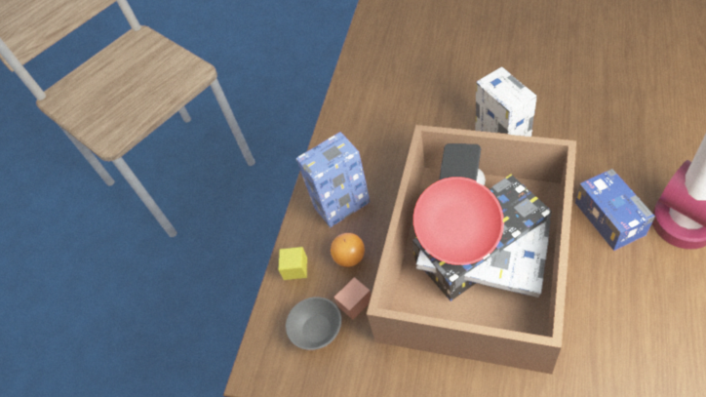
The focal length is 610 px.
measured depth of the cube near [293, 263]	1141 millimeters
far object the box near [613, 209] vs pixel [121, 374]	Pixel [121, 374]
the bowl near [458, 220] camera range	1072 millimeters
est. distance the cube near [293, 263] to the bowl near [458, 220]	315 millimeters
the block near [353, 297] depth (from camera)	1086 millimeters
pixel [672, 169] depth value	1180 millimeters
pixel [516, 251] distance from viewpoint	1067 millimeters
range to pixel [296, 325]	1105 millimeters
